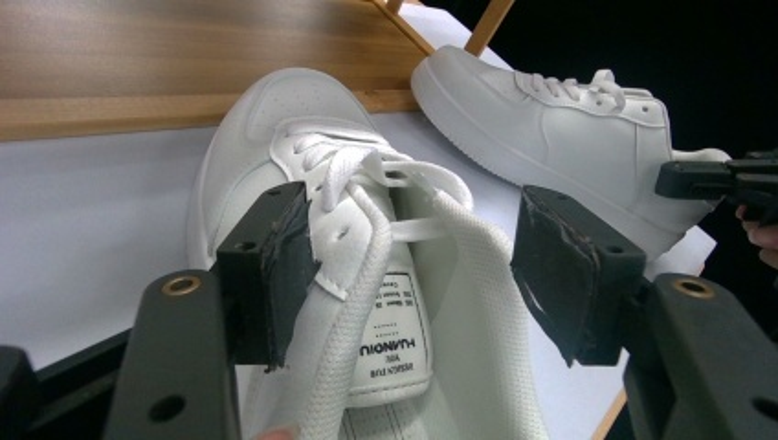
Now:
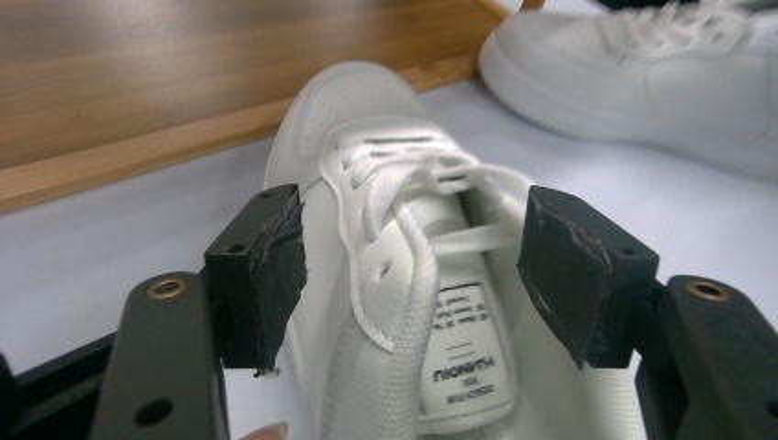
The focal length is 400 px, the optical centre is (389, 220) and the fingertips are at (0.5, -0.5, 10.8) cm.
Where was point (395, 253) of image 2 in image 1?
[353, 221]
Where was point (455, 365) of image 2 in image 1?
[381, 342]
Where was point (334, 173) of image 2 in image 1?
[285, 156]
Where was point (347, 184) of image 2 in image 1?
[299, 166]
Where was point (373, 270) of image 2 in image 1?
[330, 233]
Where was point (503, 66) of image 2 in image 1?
[433, 84]
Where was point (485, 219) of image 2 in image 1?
[415, 213]
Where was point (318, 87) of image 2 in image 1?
[271, 83]
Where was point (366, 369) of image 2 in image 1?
[315, 317]
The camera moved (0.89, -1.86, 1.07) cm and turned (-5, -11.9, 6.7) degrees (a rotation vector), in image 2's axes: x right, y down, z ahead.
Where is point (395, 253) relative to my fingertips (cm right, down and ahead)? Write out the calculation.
In image 1: (353, 221)
Lens distortion: small
Corrected for the turn = (353, 221) rotated by (5, 11.9, -6.7) degrees = (435, 185)
Parallax in y = 185 − 253 = -68 px
Pixels from centre = 185 − 220 = -35 px
Depth = (focal length × move down − pixels from centre × move ahead) ÷ parallax = (400 × (-1.86) − (-35) × 1.07) ÷ (-68) = (-744 − (-37.45)) ÷ (-68) = -706.55 ÷ (-68) = 10.4 cm
Right of the camera = (x − centre x) × depth ÷ focal length = (395 − 389) × 10.4 ÷ 400 = 0.2 cm
Down from the camera = (y − centre y) × depth ÷ focal length = (253 − 220) × 10.4 ÷ 400 = 0.9 cm
Offset = (right, down, depth) − fingertips = (0.2, 0.9, 10.4) − (0.5, -0.5, 10.8) = (-0.3, 1.4, -0.4) cm
If I closed now, would that point be between the fingertips? maybe
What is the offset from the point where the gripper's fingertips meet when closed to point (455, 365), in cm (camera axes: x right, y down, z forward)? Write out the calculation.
In image 1: (381, 342)
Lens distortion: small
Corrected for the turn = (381, 342) rotated by (5, 11.9, -6.7) degrees = (476, 302)
Parallax in y = 302 − 365 = -63 px
Pixels from centre = 302 − 220 = 82 px
Depth = (focal length × move down − pixels from centre × move ahead) ÷ parallax = (400 × (-1.86) − 82 × 1.07) ÷ (-63) = (-744 − 87.74) ÷ (-63) = -831.74 ÷ (-63) = 13.2 cm
Right of the camera = (x − centre x) × depth ÷ focal length = (455 − 389) × 13.2 ÷ 400 = 2.2 cm
Down from the camera = (y − centre y) × depth ÷ focal length = (365 − 220) × 13.2 ÷ 400 = 4.8 cm
Offset = (right, down, depth) − fingertips = (2.2, 4.8, 13.2) − (0.5, -0.5, 10.8) = (1.7, 5.3, 2.4) cm
If I closed now, would that point be between the fingertips? no
